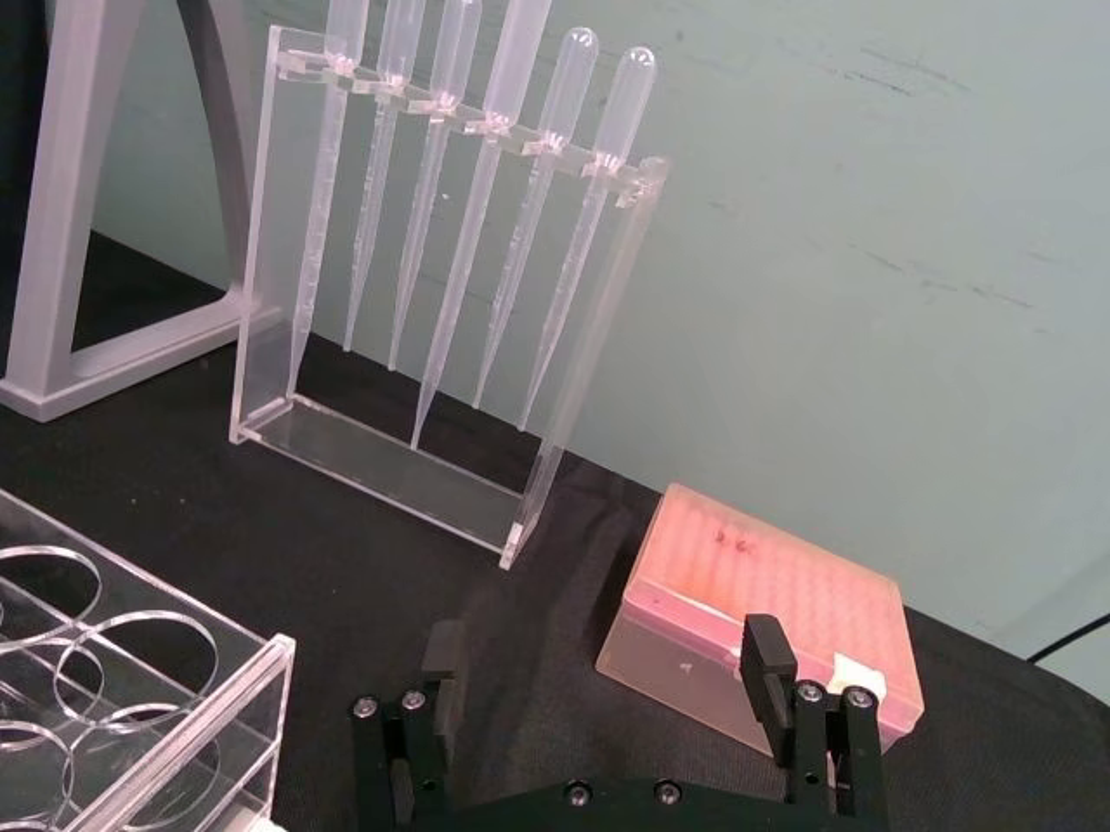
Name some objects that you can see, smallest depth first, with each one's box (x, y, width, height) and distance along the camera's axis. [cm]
1. clear plastic pipette: [517, 47, 139, 383]; 23.9 cm
2. clear plastic pipette: [473, 28, 125, 379]; 24.0 cm
3. clear plastic pipette: [411, 0, 141, 449]; 24.8 cm
4. clear plastic pipette: [343, 0, 82, 350]; 25.4 cm
5. clear plastic pipette: [388, 0, 94, 369]; 25.5 cm
6. clear plastic pipette: [286, 0, 83, 397]; 26.3 cm
7. pink pipette tip box: [597, 484, 327, 268]; 28.5 cm
8. white plastic frame: [0, 0, 255, 421]; 30.5 cm
9. clear acrylic tube rack: [231, 26, 438, 543]; 31.1 cm
10. clear acrylic pipette stand: [231, 26, 438, 543]; 34.8 cm

